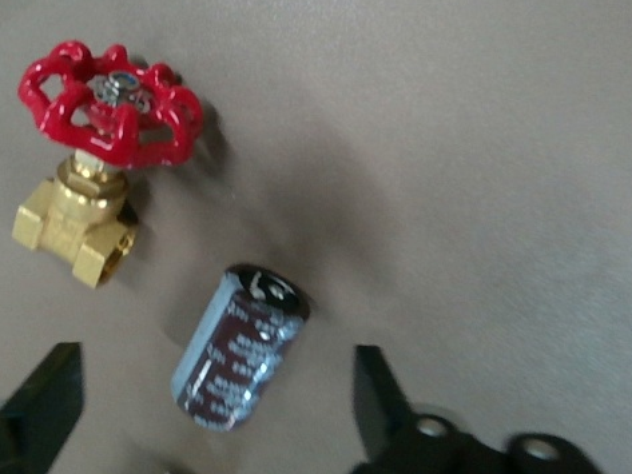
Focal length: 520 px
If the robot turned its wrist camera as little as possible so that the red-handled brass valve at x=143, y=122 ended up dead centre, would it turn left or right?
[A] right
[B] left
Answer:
[B] left
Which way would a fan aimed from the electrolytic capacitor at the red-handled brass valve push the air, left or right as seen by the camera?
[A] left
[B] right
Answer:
[A] left
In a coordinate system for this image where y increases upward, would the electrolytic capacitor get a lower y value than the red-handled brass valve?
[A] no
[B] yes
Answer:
[B] yes
